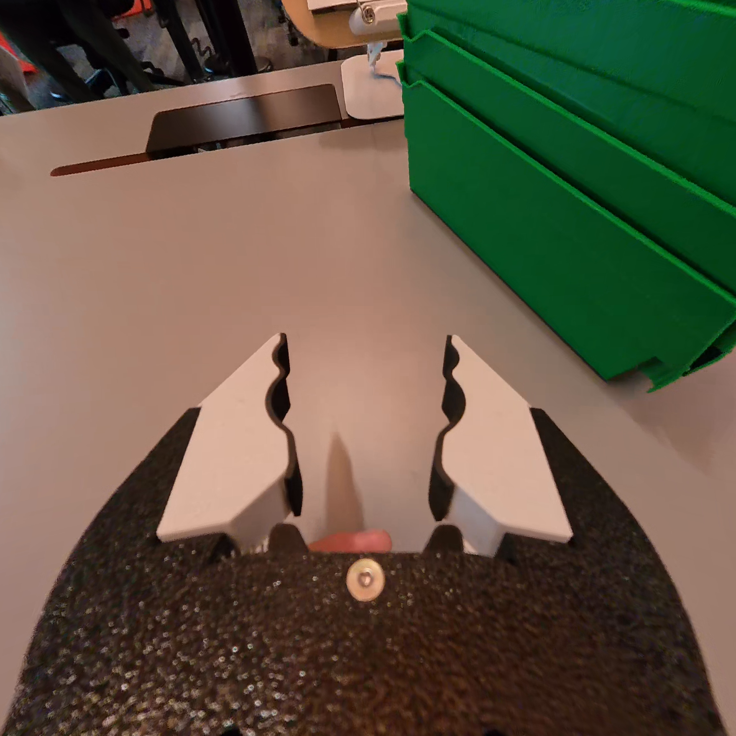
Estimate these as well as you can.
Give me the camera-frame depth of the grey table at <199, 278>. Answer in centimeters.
29.8 cm.
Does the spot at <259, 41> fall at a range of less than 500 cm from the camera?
Yes.
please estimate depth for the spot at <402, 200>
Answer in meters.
0.326 m.
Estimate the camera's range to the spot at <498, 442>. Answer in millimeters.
80 mm.
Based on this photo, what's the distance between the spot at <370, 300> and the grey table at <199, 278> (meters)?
0.168 m.
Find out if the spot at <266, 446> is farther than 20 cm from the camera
No.
